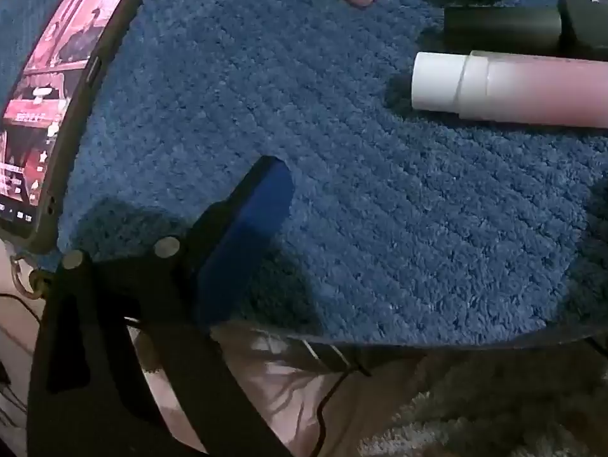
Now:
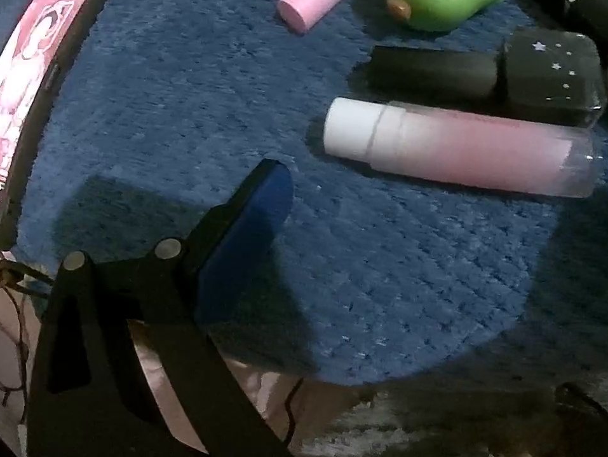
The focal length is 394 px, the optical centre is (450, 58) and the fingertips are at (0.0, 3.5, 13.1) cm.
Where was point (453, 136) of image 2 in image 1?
[535, 79]
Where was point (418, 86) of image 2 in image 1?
[493, 39]
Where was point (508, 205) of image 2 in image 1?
[585, 142]
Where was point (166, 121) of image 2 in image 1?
[230, 98]
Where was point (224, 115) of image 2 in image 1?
[295, 86]
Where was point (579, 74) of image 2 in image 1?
out of view
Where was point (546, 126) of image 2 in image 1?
out of view
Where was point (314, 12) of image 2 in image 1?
out of view
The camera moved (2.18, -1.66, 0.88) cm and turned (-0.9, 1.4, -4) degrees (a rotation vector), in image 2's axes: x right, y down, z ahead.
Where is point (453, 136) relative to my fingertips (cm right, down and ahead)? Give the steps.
In image 1: (535, 79)
Lens distortion: small
With the camera's turn undone = (535, 79) rotated by (0.9, -1.4, 4) degrees = (523, 78)
Shift in x = 523 - 453 = 70 px
Pixels from centre = 523 - 450 = 73 px
Depth = (focal length * move right - pixels from centre * move ahead) / shift = (394 * 2.18 - 73 * 0.88) / 70 = (858.92 - 64.24) / 70 = 794.68 / 70 = 11.4 cm
Right of the camera = (x - centre x) * depth / focal length = (453 - 450) * 11.4 / 394 = 0.1 cm
Down from the camera = (y - centre y) * depth / focal length = (136 - 58) * 11.4 / 394 = 2.3 cm
From the fingertips = (right, down, depth) - fingertips = (0.1, 2.3, 11.4) - (0.0, 3.5, 13.1) = (0.1, -1.2, -1.7) cm
Is that point where the fingertips would close? maybe
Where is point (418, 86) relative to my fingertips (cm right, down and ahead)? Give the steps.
In image 1: (493, 39)
Lens distortion: small
With the camera's turn undone = (493, 39) rotated by (0.9, -1.4, 4) degrees = (485, 36)
Shift in x = 485 - 418 = 67 px
Pixels from centre = 485 - 450 = 35 px
Depth = (focal length * move right - pixels from centre * move ahead) / shift = (394 * 2.18 - 35 * 0.88) / 67 = (858.92 - 30.8) / 67 = 828.12 / 67 = 12.4 cm
Right of the camera = (x - centre x) * depth / focal length = (418 - 450) * 12.4 / 394 = -1.0 cm
Down from the camera = (y - centre y) * depth / focal length = (86 - 58) * 12.4 / 394 = 0.9 cm
From the fingertips = (right, down, depth) - fingertips = (-1.0, 0.9, 12.4) - (0.0, 3.5, 13.1) = (-1.0, -2.6, -0.7) cm
Is that point where the fingertips would close? no
